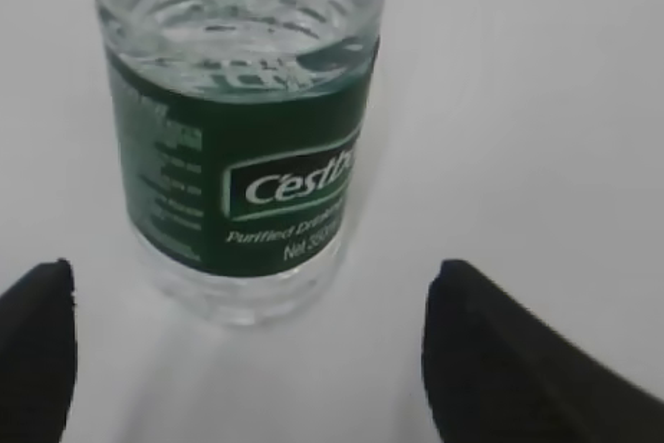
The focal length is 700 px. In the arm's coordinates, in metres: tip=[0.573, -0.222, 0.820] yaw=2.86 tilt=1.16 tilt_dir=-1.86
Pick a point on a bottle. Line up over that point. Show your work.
Bottle: at (237, 108)
Where the gripper would land: (237, 427)
Error right in the image ≈ -0.001 m
Error up in the image ≈ 0.031 m
Image right, in the arm's axes = (cos(yaw), sin(yaw)) = (cos(2.86), sin(2.86)) = (-0.961, 0.278)
Image up, in the arm's axes = (-sin(yaw), cos(yaw)) = (-0.278, -0.961)
Move = error right × image right + error up × image up = -0.001 × (-0.961, 0.278) + 0.031 × (-0.278, -0.961) = (-0.008, -0.030) m
Goal = tip + move = (0.573, -0.222) + (-0.008, -0.030) = (0.565, -0.252) m
Distance to move = √((-0.008)² + (-0.030)²) = 0.031 m
Lined up before the move (within 0.02 m)? 0.031 ≥ 0.02, so no
